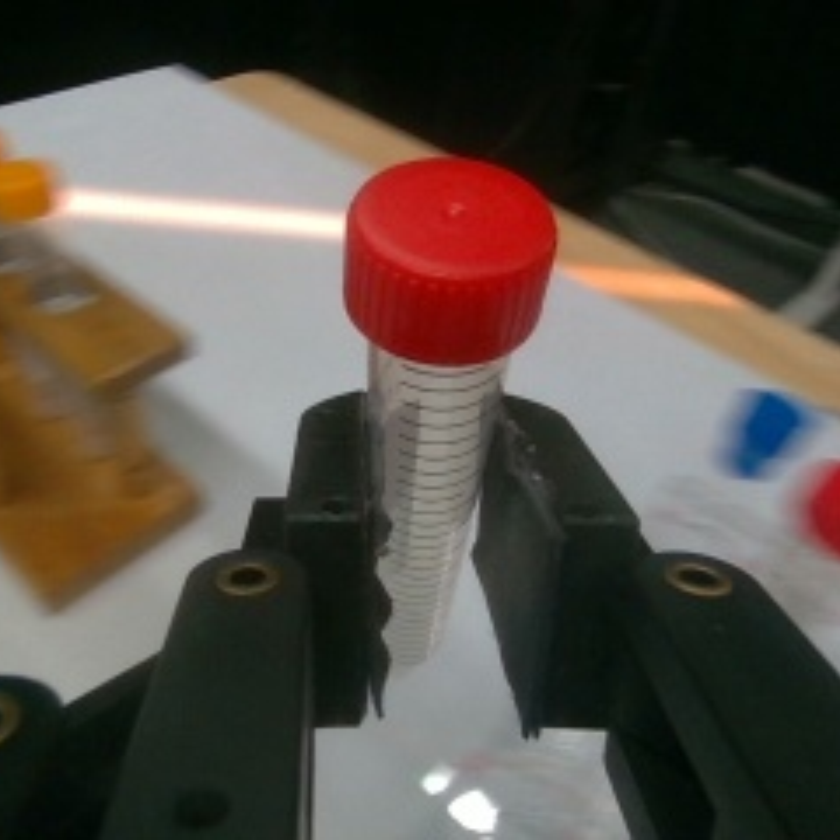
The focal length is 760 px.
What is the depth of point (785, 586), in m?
0.168
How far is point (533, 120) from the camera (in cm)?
149.1
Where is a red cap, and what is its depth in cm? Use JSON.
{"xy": [449, 260], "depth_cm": 5.8}
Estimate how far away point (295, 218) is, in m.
0.462
